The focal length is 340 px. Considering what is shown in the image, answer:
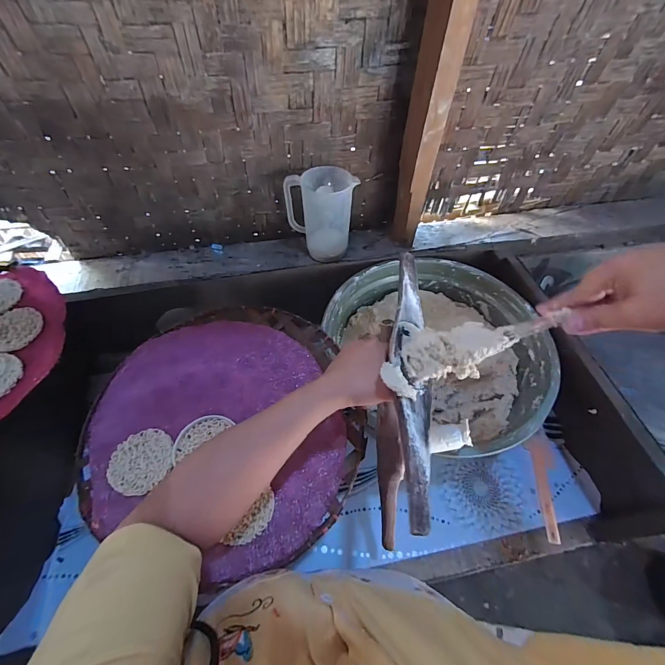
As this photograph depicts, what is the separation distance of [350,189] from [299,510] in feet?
1.959

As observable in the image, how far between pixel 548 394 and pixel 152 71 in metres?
0.831

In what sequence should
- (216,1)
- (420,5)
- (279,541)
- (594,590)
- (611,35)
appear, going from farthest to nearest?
1. (594,590)
2. (611,35)
3. (420,5)
4. (216,1)
5. (279,541)

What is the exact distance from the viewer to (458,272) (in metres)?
0.742

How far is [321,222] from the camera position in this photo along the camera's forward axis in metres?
0.779

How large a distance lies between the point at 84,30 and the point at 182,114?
0.153 m

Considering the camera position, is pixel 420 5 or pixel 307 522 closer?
pixel 307 522

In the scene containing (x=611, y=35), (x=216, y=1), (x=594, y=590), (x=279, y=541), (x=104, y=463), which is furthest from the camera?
(x=594, y=590)

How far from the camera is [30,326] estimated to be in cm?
51.9

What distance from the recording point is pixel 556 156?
86.8cm

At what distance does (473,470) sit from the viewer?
65.3 cm

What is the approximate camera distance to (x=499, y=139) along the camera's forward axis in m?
0.787

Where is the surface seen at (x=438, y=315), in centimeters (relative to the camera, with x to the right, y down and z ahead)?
(22.6, -3.6, 72.8)

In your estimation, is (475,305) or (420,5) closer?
(420,5)

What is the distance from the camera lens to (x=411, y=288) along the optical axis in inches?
16.01

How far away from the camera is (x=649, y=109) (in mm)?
801

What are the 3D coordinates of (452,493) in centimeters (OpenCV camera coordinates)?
(22.0, 29.5, 62.6)

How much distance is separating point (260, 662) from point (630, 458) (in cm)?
58.9

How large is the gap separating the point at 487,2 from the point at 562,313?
600 millimetres

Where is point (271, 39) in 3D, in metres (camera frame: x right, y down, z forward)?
(-0.097, -0.461, 0.538)

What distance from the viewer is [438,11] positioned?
1.647 feet

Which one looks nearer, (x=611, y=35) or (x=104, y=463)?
(x=104, y=463)

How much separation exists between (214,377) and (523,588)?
4.111 feet
